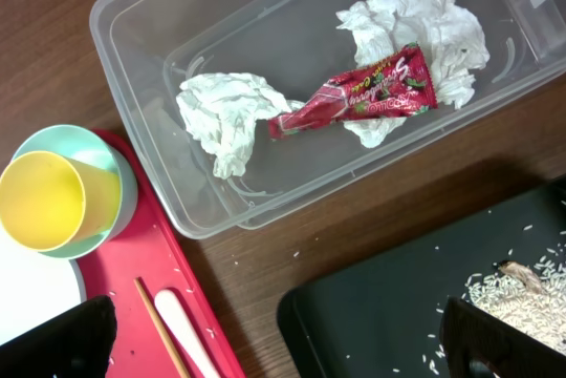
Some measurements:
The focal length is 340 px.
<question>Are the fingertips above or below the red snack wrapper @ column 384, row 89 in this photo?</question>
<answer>below</answer>
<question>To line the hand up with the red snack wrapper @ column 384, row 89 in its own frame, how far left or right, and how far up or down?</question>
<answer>8.4 centimeters to the right / 3.0 centimeters up</answer>
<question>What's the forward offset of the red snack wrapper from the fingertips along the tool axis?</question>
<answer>approximately 20.9 centimeters</answer>
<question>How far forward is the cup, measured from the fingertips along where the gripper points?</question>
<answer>approximately 18.7 centimeters</answer>
